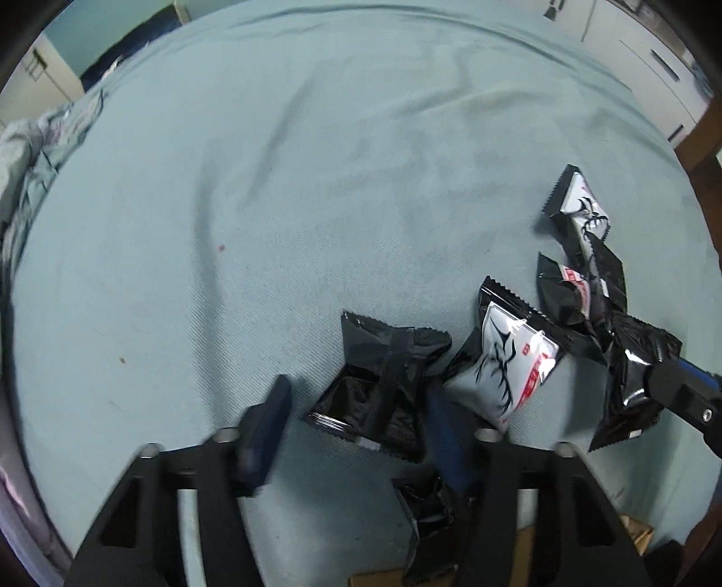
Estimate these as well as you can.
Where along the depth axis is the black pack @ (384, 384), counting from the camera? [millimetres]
I'd estimate 108 millimetres.

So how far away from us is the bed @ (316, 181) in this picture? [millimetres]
The bed @ (316, 181) sits about 152 millimetres away.

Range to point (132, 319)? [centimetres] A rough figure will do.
It's about 14 centimetres away.

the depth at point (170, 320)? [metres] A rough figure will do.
0.14 metres.

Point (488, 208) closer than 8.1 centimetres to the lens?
No

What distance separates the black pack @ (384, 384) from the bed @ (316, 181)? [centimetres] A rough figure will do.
~12 centimetres

